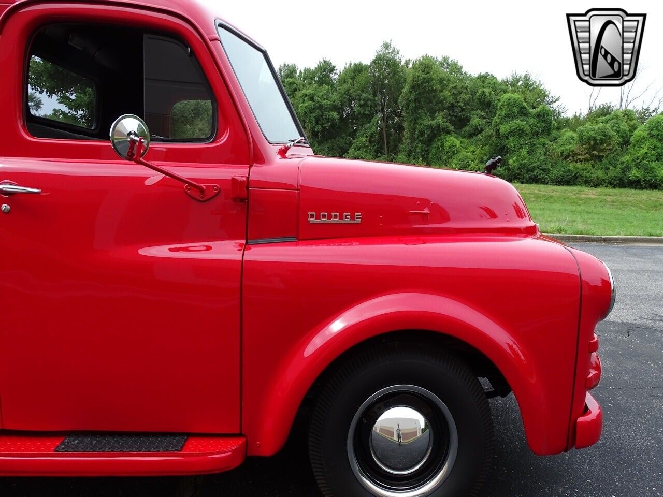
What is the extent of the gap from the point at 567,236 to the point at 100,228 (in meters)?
10.5

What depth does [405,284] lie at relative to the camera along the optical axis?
1.75 meters

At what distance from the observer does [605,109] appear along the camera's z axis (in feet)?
123

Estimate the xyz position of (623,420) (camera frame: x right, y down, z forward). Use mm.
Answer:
(1866, 1097, 2883)

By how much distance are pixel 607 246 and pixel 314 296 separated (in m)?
9.89

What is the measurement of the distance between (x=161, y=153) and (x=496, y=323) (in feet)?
4.93

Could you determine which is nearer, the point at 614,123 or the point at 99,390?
the point at 99,390

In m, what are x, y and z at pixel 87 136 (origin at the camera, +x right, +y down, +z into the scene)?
(-1.12, -0.51, 2.07)

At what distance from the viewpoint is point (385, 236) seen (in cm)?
191

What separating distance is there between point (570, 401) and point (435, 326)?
2.13 ft

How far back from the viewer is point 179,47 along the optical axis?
1819mm

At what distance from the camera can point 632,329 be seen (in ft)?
14.8

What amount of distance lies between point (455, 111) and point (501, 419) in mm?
37584

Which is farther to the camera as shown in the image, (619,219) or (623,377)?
(619,219)

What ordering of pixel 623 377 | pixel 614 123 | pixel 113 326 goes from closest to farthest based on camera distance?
pixel 113 326, pixel 623 377, pixel 614 123

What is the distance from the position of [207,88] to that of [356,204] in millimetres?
776

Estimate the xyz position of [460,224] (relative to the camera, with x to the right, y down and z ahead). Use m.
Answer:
(0.57, -0.11, 2.00)

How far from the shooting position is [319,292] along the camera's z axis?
1729 mm

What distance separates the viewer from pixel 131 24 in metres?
1.76

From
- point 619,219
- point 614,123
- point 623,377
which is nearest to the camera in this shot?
point 623,377

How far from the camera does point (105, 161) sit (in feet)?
5.85

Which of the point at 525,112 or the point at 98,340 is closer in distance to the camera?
the point at 98,340

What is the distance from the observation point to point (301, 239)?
183 centimetres
